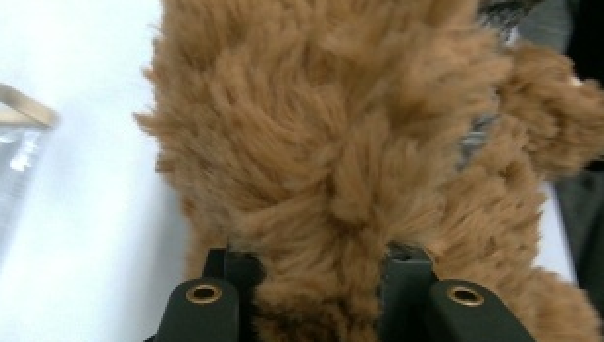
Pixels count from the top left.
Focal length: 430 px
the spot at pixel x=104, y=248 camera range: 8.6 inches.
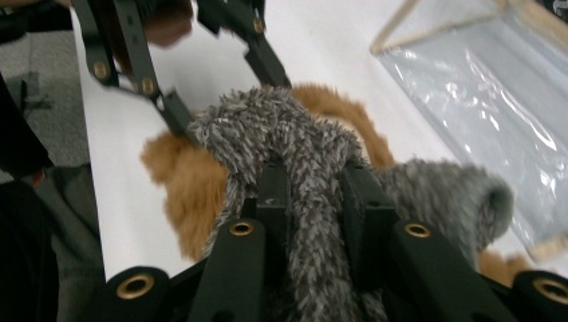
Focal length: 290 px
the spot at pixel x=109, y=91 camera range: 11.5 inches.
